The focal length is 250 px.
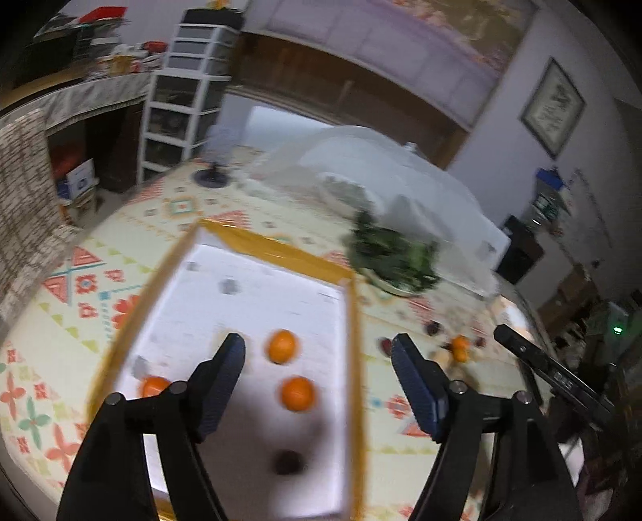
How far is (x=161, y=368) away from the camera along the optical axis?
0.184 meters

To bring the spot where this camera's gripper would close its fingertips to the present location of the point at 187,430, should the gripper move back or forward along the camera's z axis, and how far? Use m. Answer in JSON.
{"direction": "back", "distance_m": 0.077}

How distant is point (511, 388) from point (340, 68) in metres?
1.647

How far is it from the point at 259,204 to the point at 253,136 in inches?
22.01

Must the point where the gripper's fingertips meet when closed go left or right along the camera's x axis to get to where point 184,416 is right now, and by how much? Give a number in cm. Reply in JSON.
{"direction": "left", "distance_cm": 4.2}

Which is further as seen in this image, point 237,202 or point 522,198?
point 522,198

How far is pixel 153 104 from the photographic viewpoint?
911 millimetres

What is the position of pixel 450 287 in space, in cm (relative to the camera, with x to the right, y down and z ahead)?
(31.8, 3.8, 53.4)

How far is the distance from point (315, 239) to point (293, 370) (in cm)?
25.1

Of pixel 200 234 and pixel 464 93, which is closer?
pixel 200 234

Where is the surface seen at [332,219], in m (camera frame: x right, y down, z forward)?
(0.029, -0.109, 0.509)

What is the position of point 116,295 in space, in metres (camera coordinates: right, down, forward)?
(-0.228, 0.027, 0.207)

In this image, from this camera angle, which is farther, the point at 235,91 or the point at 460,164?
the point at 460,164

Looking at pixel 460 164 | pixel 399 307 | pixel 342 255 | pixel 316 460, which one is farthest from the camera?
pixel 460 164

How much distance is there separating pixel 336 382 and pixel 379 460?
0.345ft

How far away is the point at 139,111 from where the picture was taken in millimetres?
891

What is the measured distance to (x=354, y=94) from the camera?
1.181 meters

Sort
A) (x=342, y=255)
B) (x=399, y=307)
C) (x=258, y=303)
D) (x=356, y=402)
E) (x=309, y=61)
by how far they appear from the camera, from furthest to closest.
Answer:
(x=309, y=61), (x=342, y=255), (x=399, y=307), (x=258, y=303), (x=356, y=402)

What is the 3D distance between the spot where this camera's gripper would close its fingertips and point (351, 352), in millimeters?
154

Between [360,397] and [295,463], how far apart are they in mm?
91

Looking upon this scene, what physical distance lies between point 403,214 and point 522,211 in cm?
162.0

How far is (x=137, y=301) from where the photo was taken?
180 mm

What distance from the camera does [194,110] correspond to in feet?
3.153

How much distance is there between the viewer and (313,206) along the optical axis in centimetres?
50.4

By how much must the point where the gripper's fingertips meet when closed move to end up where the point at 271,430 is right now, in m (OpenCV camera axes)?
(-0.043, 0.111, 0.060)

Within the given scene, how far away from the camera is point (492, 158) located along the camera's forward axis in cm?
117.2

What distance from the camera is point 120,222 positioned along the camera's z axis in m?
0.272
